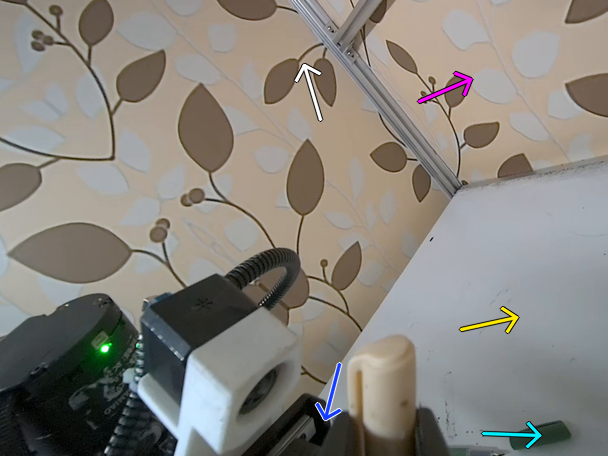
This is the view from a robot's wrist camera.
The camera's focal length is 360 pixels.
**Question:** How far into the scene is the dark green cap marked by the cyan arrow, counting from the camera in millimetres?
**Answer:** 294mm

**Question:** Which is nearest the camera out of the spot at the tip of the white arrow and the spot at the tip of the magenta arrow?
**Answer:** the spot at the tip of the magenta arrow

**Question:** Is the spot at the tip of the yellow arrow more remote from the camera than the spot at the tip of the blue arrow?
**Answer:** yes

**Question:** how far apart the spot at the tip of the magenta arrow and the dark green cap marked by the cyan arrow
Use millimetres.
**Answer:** 540mm

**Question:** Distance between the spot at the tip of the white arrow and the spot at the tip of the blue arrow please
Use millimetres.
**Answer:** 738mm

